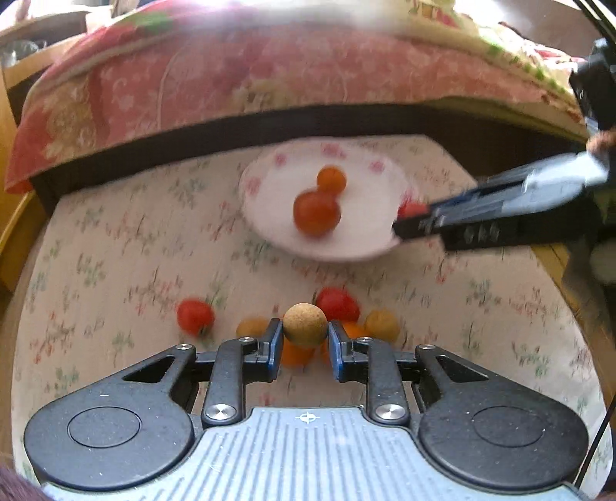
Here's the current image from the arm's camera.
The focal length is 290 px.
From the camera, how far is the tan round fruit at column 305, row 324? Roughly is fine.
It's 15 centimetres away.
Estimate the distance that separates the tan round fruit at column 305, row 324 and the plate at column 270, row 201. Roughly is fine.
approx 18 centimetres
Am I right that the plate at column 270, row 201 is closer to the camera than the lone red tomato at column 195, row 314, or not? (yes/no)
no
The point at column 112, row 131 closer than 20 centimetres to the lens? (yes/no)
no
